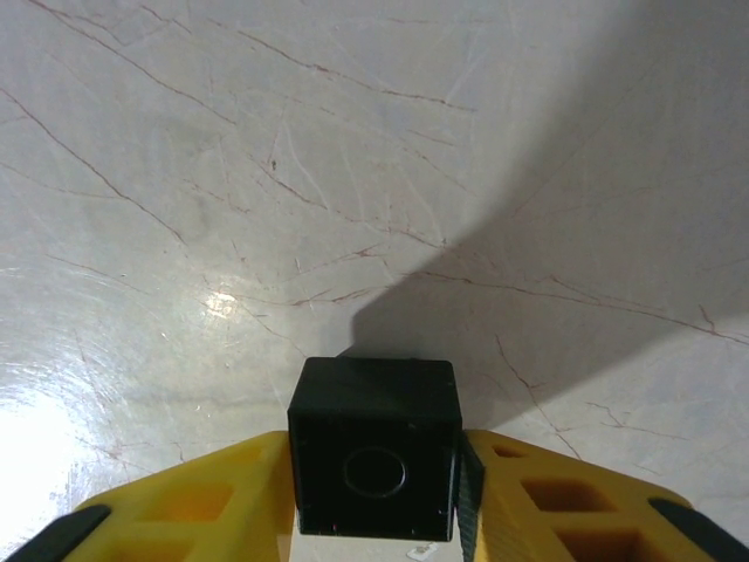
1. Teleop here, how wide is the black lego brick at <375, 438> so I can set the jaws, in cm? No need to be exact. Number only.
3
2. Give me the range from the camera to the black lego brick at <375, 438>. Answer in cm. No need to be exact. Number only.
8
